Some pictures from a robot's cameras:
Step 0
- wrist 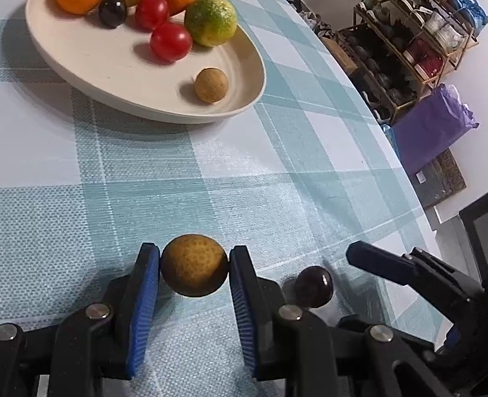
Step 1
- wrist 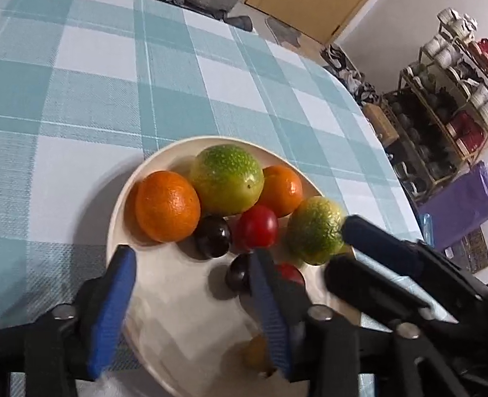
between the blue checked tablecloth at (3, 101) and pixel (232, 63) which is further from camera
Pixel (232, 63)
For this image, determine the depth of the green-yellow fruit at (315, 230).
Around 23.7 centimeters
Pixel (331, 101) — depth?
Around 52.5 centimeters
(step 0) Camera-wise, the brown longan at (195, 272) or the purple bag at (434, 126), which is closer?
The brown longan
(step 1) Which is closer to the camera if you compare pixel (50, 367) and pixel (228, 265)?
Pixel (50, 367)
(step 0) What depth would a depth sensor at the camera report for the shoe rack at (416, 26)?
Around 142.7 centimeters
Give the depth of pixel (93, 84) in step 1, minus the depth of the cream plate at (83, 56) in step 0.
4.8 centimeters
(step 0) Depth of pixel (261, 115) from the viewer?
Around 28.5 centimeters
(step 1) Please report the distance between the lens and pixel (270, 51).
Around 49.1 centimeters
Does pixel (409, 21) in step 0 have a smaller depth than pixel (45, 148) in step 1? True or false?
False
